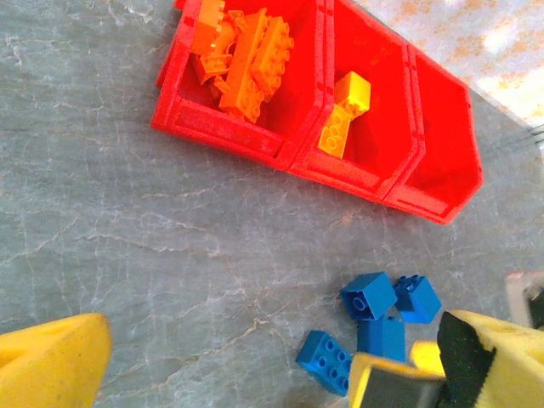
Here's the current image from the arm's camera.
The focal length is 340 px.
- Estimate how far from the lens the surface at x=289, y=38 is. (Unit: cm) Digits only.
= 30.9
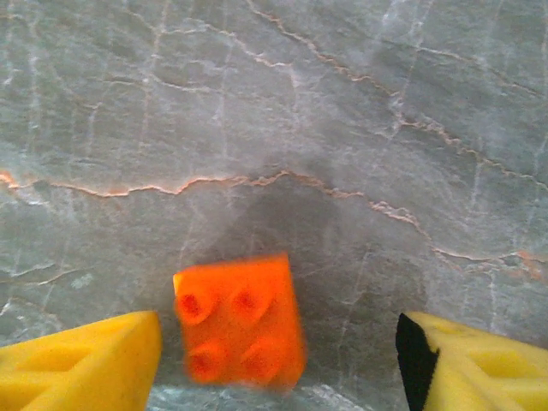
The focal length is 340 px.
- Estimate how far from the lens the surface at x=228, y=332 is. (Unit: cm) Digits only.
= 8.8
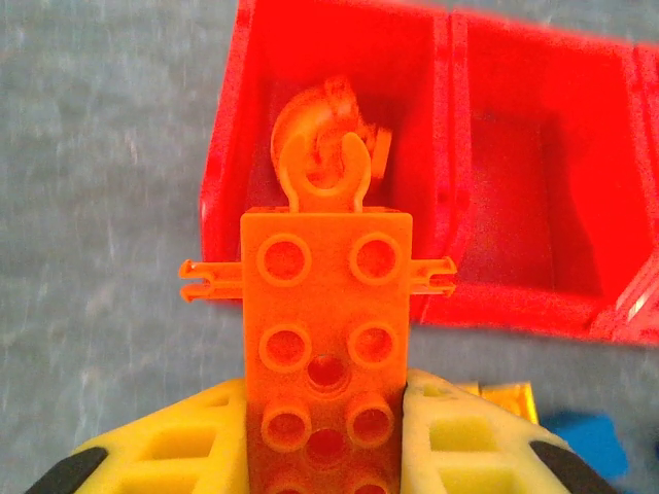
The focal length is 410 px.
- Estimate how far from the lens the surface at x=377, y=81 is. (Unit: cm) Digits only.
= 28.6
